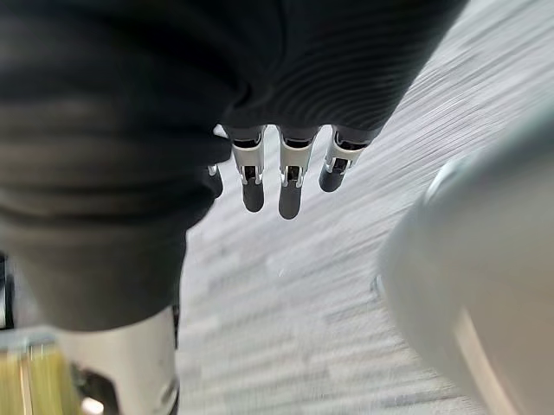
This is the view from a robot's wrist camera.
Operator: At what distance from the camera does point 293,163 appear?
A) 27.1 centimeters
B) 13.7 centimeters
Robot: B) 13.7 centimeters
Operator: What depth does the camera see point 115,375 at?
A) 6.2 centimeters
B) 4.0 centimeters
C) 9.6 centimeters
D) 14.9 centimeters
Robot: A) 6.2 centimeters
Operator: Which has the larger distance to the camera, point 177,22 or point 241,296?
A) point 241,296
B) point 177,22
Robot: A) point 241,296
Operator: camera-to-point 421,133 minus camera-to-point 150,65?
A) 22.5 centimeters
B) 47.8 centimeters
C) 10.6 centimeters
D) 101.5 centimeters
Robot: B) 47.8 centimeters
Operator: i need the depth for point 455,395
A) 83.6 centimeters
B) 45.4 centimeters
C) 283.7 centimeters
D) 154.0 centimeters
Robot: B) 45.4 centimeters
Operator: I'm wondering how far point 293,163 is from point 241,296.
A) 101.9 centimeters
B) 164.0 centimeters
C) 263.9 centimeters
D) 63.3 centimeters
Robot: D) 63.3 centimeters
